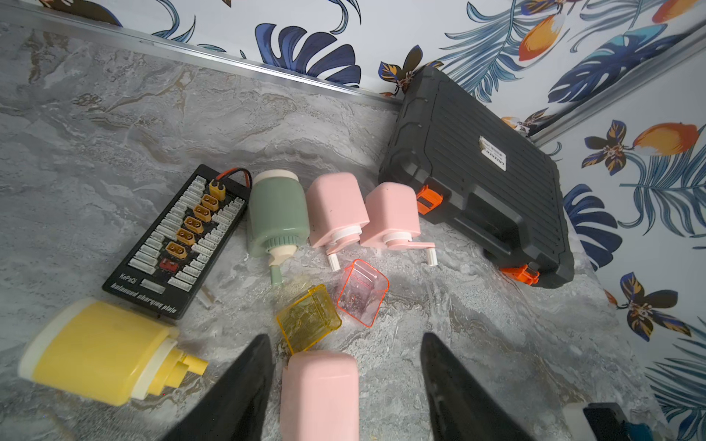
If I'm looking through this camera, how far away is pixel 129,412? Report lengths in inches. Approx. 8.0 inches
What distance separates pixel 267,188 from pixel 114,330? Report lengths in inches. Approx. 5.6 inches
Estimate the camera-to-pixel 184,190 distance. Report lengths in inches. Approx. 10.5 inches
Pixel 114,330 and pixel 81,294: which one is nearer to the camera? Pixel 114,330
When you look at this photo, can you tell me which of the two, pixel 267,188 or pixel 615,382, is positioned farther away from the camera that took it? Pixel 615,382
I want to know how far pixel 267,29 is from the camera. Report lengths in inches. Approx. 15.2 inches
